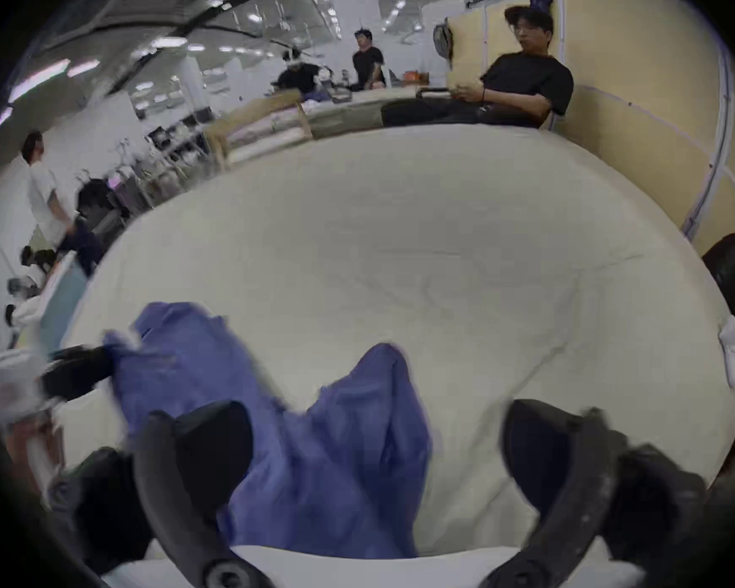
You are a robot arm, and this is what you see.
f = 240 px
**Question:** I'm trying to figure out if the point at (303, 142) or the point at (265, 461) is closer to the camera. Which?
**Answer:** the point at (265, 461)

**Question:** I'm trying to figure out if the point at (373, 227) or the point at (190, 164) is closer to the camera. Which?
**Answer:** the point at (373, 227)

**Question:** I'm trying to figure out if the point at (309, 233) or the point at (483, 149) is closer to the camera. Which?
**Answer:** the point at (309, 233)

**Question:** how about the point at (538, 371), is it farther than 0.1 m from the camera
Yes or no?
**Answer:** yes

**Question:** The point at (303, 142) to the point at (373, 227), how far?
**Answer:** ~1.103 m

